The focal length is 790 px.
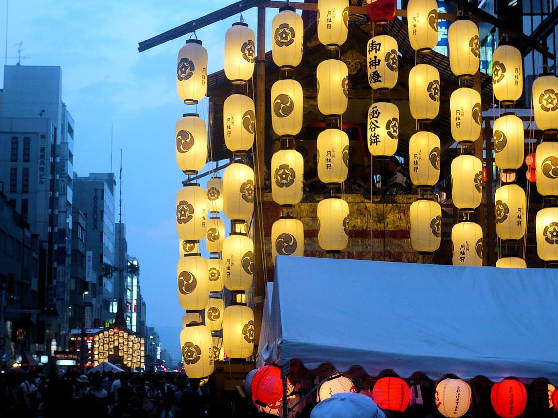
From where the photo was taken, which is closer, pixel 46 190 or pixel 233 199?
pixel 233 199

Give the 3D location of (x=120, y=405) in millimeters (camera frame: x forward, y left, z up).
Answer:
(5727, 1144, -1419)

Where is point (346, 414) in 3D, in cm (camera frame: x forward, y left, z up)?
(341, -29, -89)

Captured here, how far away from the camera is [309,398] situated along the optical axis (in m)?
11.1

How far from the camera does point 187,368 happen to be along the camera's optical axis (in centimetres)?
1462

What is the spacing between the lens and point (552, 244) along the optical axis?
1470 cm

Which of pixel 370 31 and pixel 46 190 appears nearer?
pixel 370 31

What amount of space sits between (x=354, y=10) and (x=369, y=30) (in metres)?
0.88

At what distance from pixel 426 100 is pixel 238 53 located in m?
3.69

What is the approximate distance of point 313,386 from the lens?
11042 millimetres

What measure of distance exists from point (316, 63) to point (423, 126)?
11.9ft

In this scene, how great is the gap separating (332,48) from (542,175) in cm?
468

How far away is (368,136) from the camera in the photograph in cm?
1459

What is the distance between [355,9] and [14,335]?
3997cm

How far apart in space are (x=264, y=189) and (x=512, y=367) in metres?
8.90

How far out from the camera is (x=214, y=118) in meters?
19.0

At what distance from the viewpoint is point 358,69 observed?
1749 centimetres

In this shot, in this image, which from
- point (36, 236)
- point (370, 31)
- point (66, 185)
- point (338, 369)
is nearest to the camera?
point (338, 369)

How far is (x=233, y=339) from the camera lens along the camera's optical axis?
48.2ft

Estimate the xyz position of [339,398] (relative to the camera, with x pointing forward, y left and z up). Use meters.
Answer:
(3.54, -0.27, -0.85)

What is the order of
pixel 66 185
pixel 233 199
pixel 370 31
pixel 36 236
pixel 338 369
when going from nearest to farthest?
pixel 338 369 < pixel 233 199 < pixel 370 31 < pixel 36 236 < pixel 66 185

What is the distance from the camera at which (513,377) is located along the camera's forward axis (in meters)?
8.39

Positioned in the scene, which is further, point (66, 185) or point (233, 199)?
point (66, 185)
